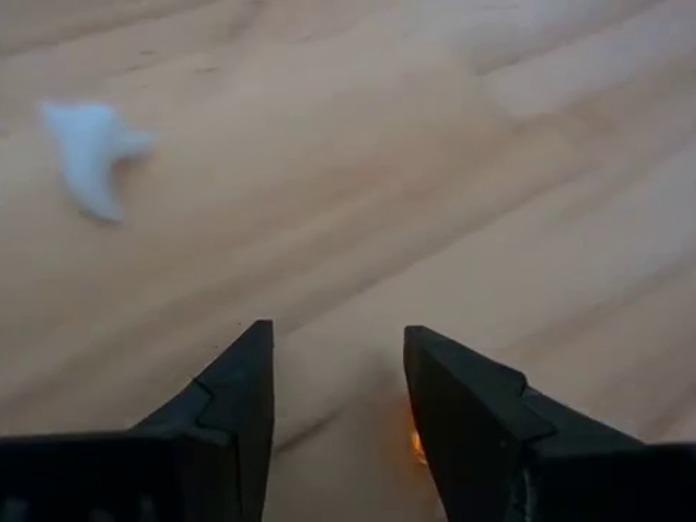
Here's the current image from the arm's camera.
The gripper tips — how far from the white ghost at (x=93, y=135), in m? Approx. 0.082 m.
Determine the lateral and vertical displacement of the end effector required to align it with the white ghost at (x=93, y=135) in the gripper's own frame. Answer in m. Left 0.064 m, up 0.046 m.
